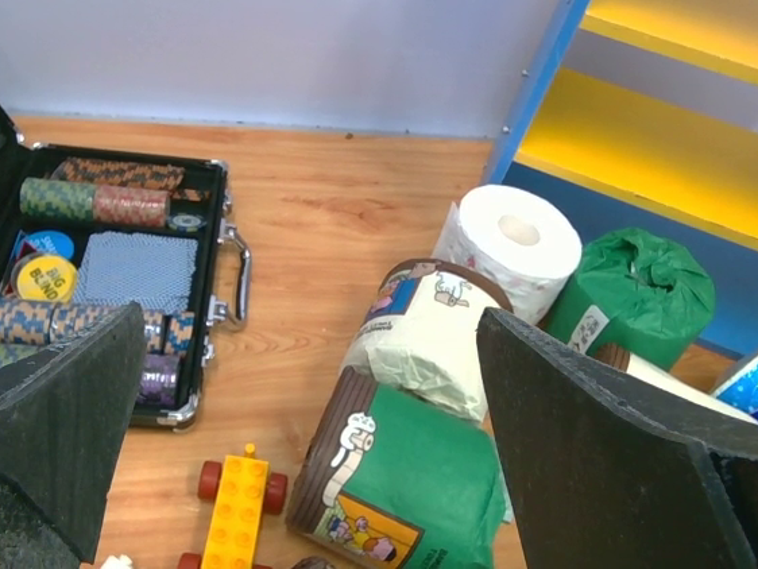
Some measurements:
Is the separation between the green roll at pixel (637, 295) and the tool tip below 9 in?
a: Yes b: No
b
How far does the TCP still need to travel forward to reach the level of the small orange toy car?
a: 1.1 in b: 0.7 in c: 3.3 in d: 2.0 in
d
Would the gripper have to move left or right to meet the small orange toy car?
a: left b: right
a
